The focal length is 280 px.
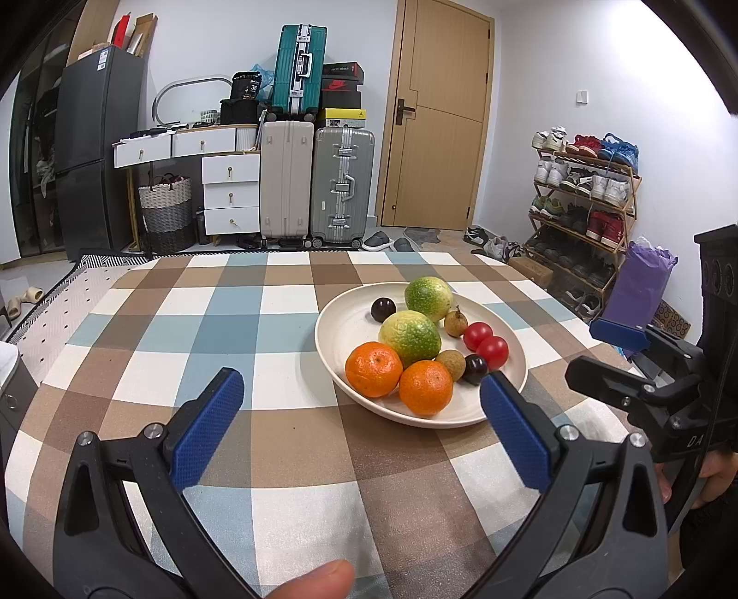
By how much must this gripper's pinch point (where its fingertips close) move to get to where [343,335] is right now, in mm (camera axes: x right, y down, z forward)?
(-17, 10, 141)

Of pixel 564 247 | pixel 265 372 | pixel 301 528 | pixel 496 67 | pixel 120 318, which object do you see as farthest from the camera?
pixel 496 67

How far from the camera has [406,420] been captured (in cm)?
16.6

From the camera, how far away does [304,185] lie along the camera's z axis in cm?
153.7

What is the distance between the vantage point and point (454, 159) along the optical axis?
213.5cm

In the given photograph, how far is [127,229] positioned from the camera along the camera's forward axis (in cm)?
142.5

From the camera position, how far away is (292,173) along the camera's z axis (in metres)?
1.484

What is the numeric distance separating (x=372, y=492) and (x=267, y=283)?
286mm

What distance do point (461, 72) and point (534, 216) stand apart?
1.420 meters

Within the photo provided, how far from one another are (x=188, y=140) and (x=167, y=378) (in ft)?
5.165

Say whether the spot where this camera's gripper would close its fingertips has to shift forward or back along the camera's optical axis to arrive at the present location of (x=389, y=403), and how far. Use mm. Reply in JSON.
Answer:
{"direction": "forward", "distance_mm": 73}

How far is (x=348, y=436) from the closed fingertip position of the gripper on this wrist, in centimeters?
8.4

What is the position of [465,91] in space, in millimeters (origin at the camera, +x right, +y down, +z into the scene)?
(873, -1657, 1833)

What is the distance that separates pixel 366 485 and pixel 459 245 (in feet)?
6.926

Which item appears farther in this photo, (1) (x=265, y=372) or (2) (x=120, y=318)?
(2) (x=120, y=318)

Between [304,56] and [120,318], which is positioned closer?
[120,318]

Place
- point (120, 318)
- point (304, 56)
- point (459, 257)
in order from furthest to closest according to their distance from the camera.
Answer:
point (304, 56)
point (459, 257)
point (120, 318)

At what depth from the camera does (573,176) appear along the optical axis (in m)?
1.157

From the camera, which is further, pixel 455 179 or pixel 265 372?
pixel 455 179

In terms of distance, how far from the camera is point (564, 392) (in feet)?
0.715

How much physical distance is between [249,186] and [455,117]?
1.712 meters

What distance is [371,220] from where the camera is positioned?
2.236 metres

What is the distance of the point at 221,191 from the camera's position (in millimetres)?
1422

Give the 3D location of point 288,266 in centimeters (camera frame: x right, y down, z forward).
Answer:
(-10.7, -3.4, 41.1)

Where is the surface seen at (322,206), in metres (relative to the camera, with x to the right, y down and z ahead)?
(-0.223, -0.480, 1.603)

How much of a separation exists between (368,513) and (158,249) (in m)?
1.845

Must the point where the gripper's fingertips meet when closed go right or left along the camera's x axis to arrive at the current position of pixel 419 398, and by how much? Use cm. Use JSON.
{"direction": "right", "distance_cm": 4.0}
